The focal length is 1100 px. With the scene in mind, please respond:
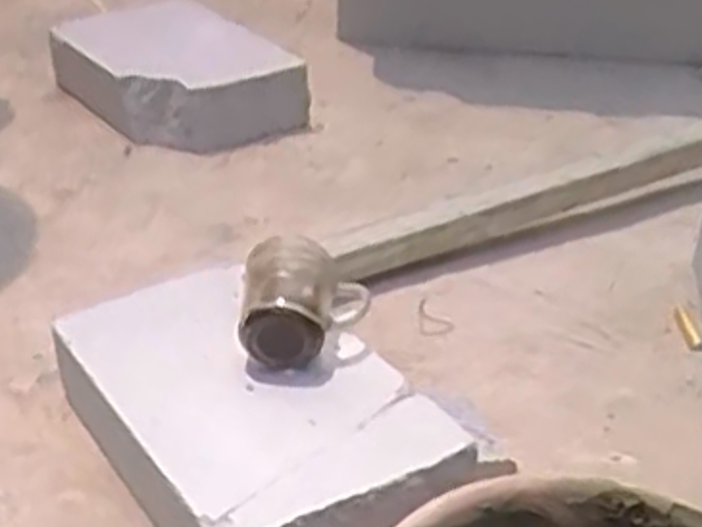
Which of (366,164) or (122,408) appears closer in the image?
(122,408)

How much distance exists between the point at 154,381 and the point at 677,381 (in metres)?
0.451

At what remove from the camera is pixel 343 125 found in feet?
4.492

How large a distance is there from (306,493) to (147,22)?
87.1 cm

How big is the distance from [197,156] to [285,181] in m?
0.104

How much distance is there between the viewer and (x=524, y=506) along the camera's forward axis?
0.627 metres

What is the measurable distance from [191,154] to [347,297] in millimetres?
464

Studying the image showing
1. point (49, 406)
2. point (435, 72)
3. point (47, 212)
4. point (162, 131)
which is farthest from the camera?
point (435, 72)

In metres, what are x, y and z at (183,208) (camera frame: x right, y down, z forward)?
(-0.174, -0.057, 1.151)

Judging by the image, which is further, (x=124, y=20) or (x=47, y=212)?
(x=124, y=20)

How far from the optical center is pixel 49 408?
2.954 feet

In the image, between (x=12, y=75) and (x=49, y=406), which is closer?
(x=49, y=406)

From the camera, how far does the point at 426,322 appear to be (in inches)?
40.47

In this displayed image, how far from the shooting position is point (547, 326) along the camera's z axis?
3.342ft

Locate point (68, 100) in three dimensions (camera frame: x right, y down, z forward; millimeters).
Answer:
(-338, -194, 1324)

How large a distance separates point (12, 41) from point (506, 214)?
0.751m

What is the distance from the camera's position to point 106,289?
99.8cm

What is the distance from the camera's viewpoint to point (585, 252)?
44.87 inches

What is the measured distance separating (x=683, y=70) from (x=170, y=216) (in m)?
0.748

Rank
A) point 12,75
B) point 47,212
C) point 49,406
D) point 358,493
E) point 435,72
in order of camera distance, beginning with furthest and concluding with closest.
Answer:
point 435,72, point 12,75, point 47,212, point 49,406, point 358,493

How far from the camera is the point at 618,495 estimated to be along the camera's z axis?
0.624 meters

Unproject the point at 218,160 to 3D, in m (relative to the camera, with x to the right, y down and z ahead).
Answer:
(-0.152, -0.117, 1.269)

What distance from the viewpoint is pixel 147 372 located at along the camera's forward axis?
84.0 centimetres
